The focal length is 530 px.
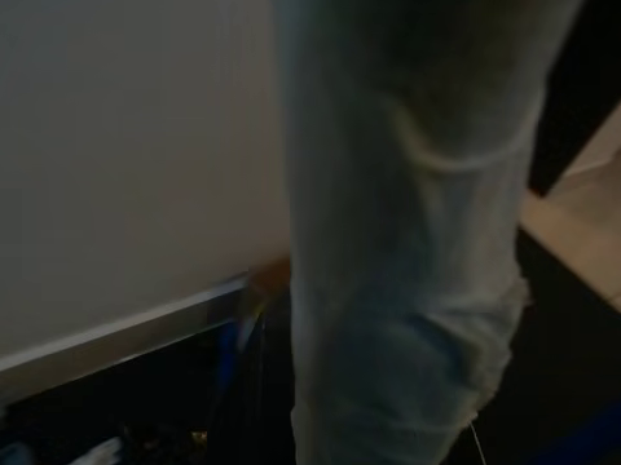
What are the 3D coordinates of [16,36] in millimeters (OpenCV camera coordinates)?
(-214, -143, 382)

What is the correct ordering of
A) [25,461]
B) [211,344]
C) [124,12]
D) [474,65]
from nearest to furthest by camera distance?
[474,65]
[124,12]
[25,461]
[211,344]

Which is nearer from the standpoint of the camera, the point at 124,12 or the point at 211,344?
the point at 124,12

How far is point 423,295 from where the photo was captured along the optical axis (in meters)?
0.052

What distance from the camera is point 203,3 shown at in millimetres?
453

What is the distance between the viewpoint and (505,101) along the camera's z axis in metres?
0.046

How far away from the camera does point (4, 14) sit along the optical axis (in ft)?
1.209

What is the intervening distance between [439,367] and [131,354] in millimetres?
783

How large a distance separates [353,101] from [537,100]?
17mm

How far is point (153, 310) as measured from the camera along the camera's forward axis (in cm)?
74.9

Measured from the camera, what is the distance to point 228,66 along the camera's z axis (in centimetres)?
51.4

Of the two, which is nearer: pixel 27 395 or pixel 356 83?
pixel 356 83

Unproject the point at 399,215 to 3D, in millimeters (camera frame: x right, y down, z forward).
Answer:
(8, -2, 49)

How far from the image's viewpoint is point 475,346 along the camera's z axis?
0.177 feet

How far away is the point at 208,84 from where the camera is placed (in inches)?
20.34

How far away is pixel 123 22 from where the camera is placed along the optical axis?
0.423m

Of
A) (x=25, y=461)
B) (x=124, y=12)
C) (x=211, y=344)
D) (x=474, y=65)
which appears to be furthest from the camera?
(x=211, y=344)

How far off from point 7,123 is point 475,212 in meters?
0.465

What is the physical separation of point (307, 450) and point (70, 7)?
0.421 metres

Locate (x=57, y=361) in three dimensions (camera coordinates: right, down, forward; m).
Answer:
(-0.330, 0.168, 0.676)

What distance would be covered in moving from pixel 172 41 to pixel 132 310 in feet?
1.305

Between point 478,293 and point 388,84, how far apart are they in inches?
0.88

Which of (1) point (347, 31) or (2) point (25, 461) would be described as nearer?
(1) point (347, 31)
